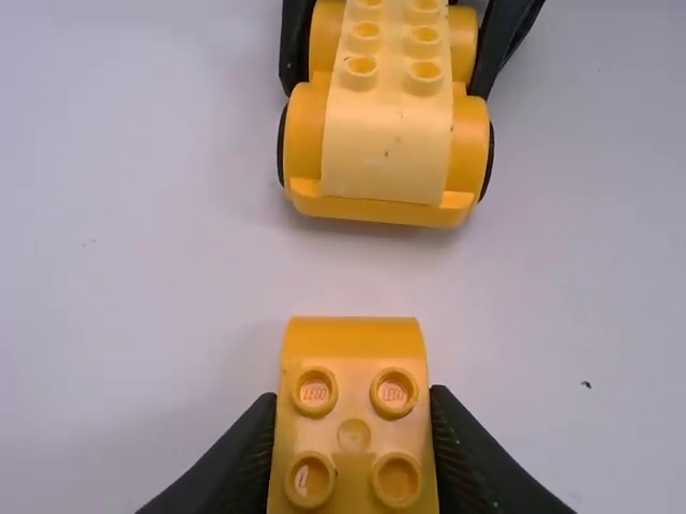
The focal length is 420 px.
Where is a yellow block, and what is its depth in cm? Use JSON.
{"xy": [354, 444], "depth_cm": 8.1}
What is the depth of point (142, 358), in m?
0.109
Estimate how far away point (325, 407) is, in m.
0.082
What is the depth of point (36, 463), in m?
0.096
